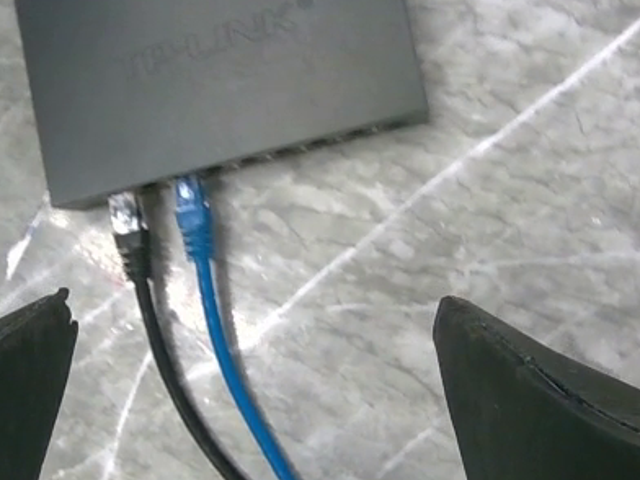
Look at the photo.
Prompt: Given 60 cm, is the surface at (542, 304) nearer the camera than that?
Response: yes

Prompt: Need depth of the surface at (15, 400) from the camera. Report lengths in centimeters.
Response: I'd say 11.5 cm.

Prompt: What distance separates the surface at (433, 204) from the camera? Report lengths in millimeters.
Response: Depth: 263 mm.

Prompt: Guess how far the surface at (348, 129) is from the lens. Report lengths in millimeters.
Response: Around 245 mm.

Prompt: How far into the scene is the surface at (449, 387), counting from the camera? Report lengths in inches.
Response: About 5.7 in.

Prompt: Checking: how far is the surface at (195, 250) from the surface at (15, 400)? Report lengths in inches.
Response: ~5.9 in

